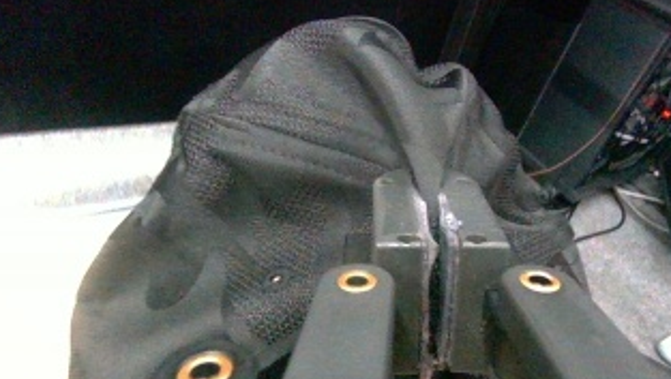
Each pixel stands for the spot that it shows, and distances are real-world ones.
From the spot at (215,58) to the spot at (502,80) it is 0.85 metres.
The distance separating the spot at (16,373) and the spot at (633,296) is roughly 1.54 metres.
Checking the spot at (63,180) against the spot at (502,80), the farther from the camera turns out to be the spot at (502,80).
The estimated depth of the spot at (16,373) from the camera is 0.36 metres.
The camera depth at the spot at (571,71) is 1.32 metres.
